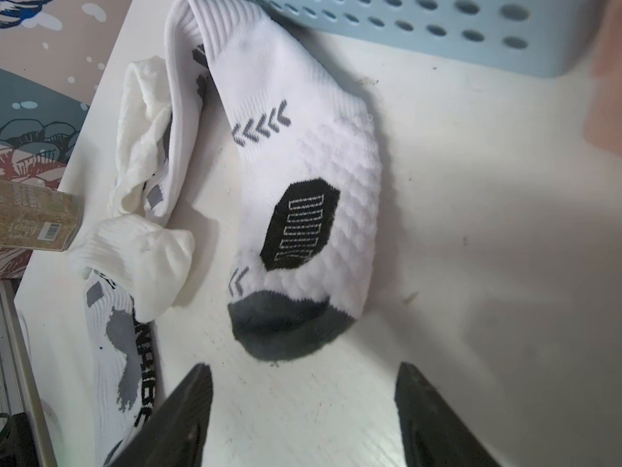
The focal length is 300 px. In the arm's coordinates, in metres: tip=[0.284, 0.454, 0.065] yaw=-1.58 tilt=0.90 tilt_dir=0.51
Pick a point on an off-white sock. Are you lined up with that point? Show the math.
Off-white sock: at (301, 127)
Going straight down, the gripper lands at: (363, 356)
Offset right in the image ~ -0.022 m
Offset up in the image ~ 0.106 m
Image right, in the arm's axes = (cos(yaw), sin(yaw)) = (cos(-1.58), sin(-1.58)) = (-0.009, -1.000)
Image up, in the arm's axes = (-sin(yaw), cos(yaw)) = (1.000, -0.009)
Move = offset right * image right + offset up * image up = -0.022 * (-0.009, -1.000) + 0.106 * (1.000, -0.009) = (0.106, 0.021) m
Goal = tip + move = (0.284, 0.454) + (0.106, 0.021) = (0.390, 0.475) m
Length of the move = sqrt(0.106**2 + 0.021**2) = 0.108 m
Lined up (within 0.02 m)? 0.108 >= 0.02, so no
